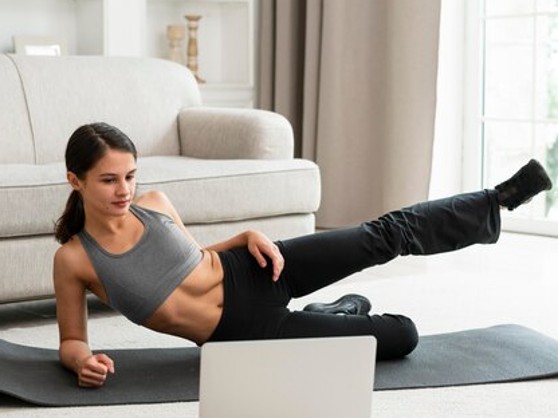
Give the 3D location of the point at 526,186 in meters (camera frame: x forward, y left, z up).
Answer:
(2.70, -0.57, 0.05)

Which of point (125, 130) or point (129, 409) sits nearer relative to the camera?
point (129, 409)

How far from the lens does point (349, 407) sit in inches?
82.9

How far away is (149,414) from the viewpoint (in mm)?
2370

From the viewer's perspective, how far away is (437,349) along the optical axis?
288cm

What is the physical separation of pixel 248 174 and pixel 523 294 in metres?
0.96

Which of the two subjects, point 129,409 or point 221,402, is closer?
point 221,402

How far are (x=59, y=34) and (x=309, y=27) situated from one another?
116 centimetres

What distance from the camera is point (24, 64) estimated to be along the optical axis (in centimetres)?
406

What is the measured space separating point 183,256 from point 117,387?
320 mm

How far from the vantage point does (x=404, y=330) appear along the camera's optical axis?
2.72m

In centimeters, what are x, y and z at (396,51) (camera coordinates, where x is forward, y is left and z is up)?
(516, -52, 70)

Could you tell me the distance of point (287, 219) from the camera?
3.82m

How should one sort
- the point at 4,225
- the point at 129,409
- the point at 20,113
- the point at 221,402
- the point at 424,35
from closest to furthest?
1. the point at 221,402
2. the point at 129,409
3. the point at 4,225
4. the point at 20,113
5. the point at 424,35

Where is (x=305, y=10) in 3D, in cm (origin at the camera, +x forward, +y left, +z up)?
(555, -12, 95)

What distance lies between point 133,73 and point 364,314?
1734 mm

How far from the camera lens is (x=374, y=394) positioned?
251 centimetres

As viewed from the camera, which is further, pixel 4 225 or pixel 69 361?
pixel 4 225

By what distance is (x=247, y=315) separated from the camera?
260cm

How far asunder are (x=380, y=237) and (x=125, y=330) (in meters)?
0.89

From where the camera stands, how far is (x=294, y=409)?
2076mm

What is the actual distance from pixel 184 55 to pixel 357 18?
0.94 m

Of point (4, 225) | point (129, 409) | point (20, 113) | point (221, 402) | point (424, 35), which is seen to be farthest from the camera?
point (424, 35)
